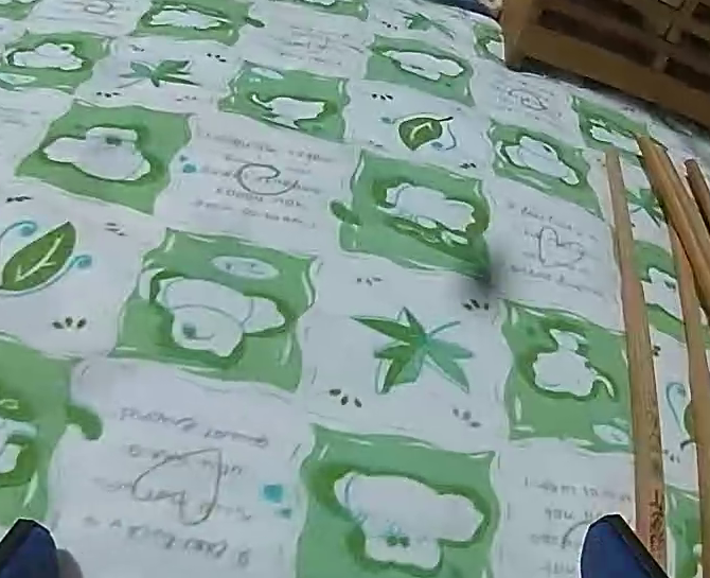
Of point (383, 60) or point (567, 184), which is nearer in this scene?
point (567, 184)

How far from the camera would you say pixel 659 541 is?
13.7cm

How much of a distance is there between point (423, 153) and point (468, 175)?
0.67 inches

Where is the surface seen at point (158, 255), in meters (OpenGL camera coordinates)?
(-0.049, 0.009, -0.160)

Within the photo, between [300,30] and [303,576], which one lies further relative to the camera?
[300,30]

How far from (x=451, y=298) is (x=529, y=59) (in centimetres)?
17.2

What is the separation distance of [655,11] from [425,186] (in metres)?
0.157

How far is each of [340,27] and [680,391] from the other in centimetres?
19.5

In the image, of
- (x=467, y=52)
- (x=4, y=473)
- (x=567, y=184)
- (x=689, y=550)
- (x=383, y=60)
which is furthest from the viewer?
(x=467, y=52)

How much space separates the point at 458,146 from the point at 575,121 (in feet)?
0.242

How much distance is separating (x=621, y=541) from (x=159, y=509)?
8.7cm

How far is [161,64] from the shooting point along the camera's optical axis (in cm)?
21.8

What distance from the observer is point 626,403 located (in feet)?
0.543

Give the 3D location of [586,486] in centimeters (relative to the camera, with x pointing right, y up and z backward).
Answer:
(5.6, -4.6, -14.5)

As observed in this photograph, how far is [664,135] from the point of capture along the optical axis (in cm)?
27.8

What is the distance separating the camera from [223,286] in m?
0.158

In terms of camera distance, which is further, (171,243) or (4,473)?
(171,243)

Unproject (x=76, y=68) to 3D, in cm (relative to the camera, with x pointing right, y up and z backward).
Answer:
(-9.7, 8.0, -20.7)

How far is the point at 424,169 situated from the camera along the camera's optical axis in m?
0.209

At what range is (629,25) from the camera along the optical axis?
262 mm

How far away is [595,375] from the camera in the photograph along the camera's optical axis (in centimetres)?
16.9

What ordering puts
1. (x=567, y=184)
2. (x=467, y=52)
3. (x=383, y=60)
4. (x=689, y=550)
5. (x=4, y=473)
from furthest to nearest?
(x=467, y=52) → (x=383, y=60) → (x=567, y=184) → (x=689, y=550) → (x=4, y=473)

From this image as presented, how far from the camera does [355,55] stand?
9.79 inches
